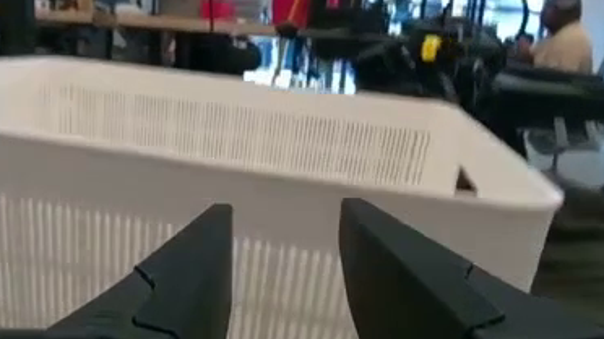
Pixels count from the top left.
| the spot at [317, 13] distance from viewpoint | 51.7 inches |
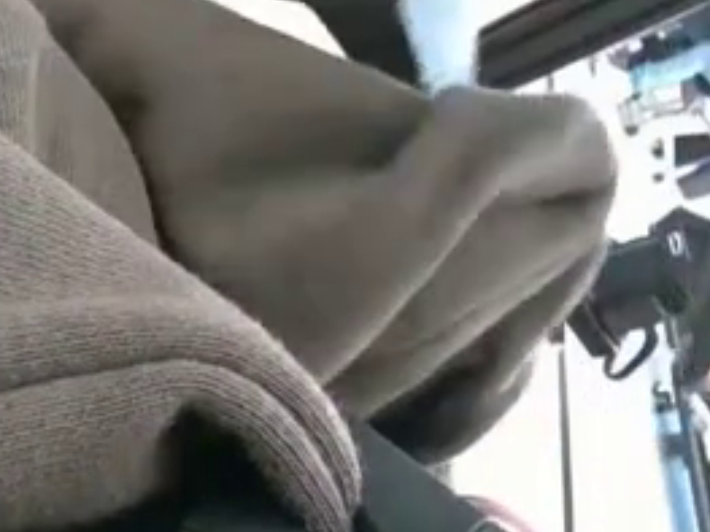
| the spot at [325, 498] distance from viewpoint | 3.2 inches |
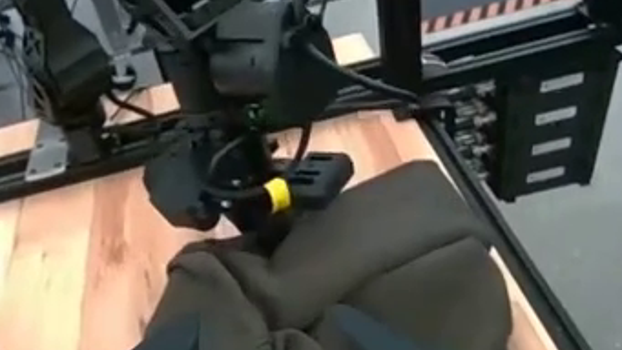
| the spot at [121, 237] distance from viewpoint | 23.0 inches |
